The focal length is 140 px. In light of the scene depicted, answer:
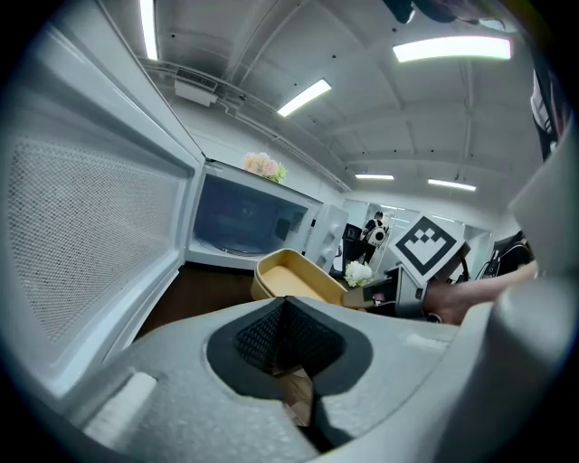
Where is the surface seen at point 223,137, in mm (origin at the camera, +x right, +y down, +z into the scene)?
(-1588, -2254, 2773)

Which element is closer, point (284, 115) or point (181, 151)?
point (181, 151)

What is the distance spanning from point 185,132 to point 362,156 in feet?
17.213

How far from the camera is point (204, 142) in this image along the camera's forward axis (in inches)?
101.75

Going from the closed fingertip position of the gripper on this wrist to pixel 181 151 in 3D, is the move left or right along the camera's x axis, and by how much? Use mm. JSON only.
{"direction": "left", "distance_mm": 150}

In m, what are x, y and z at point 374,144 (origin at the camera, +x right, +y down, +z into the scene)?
(2.560, -2.573, 3.291)

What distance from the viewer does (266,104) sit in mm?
2282

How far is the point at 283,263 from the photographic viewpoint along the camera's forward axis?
0.271 metres

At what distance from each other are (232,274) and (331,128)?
14.596 feet

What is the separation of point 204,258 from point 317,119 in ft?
14.155

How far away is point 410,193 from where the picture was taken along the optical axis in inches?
143.94

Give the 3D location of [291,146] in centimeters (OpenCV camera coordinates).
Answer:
(9.6, -233.7, 343.6)

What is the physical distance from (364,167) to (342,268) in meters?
5.199

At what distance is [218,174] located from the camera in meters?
0.272

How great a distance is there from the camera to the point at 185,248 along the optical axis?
270mm

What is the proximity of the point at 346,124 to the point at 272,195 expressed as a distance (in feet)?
13.486

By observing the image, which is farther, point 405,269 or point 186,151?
point 186,151

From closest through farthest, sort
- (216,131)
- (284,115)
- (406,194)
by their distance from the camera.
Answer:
1. (284,115)
2. (216,131)
3. (406,194)

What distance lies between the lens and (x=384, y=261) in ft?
12.997

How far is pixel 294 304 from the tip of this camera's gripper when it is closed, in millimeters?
17

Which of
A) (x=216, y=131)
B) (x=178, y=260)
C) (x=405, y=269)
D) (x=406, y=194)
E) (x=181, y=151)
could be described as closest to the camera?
(x=405, y=269)

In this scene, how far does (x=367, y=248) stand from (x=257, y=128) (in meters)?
3.592

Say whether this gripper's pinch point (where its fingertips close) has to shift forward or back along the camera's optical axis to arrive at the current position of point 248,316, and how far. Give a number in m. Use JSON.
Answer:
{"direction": "back", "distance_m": 0.035}

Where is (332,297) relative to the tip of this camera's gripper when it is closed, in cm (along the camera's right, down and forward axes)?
(7.4, 7.3, 12.2)

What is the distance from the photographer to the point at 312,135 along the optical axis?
3.390 metres

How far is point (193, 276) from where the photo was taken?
26.2cm

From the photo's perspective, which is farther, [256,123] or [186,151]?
[256,123]
